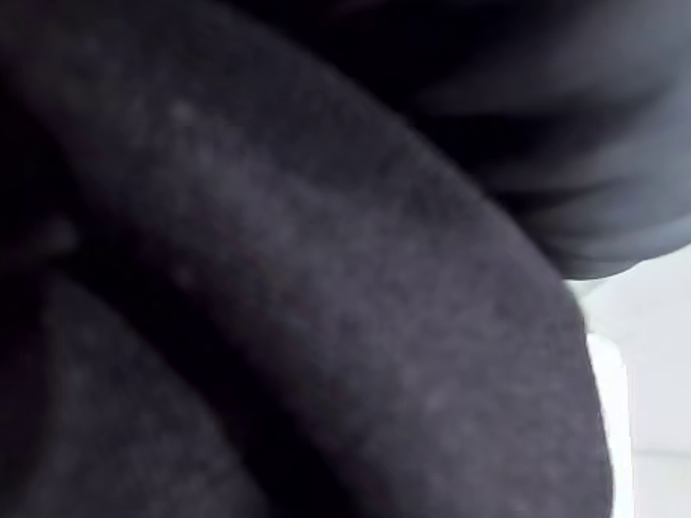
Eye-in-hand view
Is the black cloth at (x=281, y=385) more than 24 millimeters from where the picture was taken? Yes.
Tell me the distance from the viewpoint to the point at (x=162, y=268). The depth is 51 millimeters.
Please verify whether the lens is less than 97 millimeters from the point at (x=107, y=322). Yes.
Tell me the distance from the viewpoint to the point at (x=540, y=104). 61 millimeters.
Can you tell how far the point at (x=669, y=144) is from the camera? The depth is 65 millimeters.
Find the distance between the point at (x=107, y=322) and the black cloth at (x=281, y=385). I'd say 22 millimeters.
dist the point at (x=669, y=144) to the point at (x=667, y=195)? Roughly 10 millimeters.
